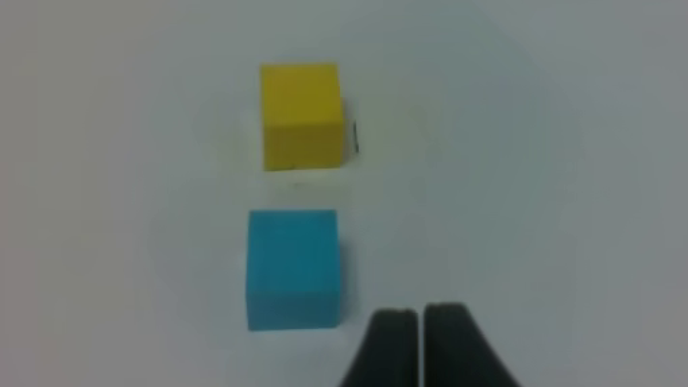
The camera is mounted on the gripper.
Between the blue block and the yellow cube, the one that comes first in depth is the blue block.
In reality, the yellow cube is 4 centimetres wide.
The estimated width of the blue block is 4 centimetres.
